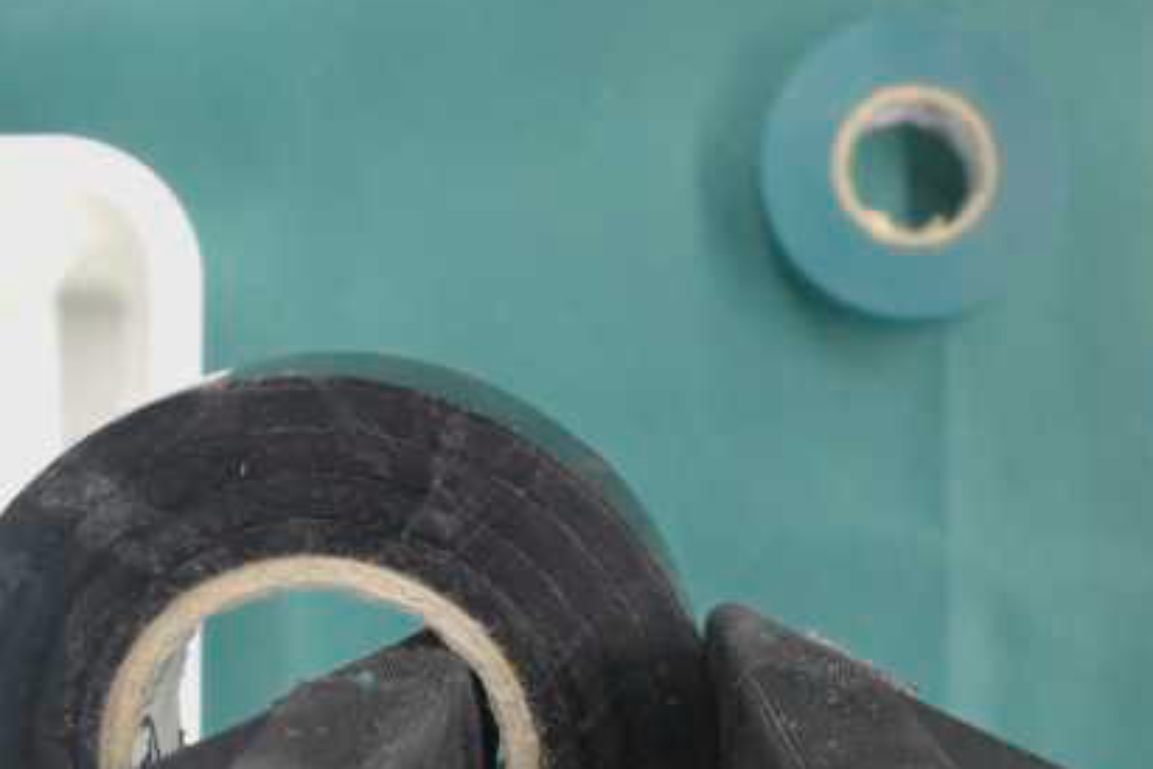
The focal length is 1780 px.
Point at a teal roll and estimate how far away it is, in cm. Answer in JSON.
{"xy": [879, 74], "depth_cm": 42.0}
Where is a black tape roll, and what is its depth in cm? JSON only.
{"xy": [312, 472], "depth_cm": 14.5}
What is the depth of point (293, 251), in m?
0.43
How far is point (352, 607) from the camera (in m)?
0.43
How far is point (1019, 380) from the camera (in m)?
0.43
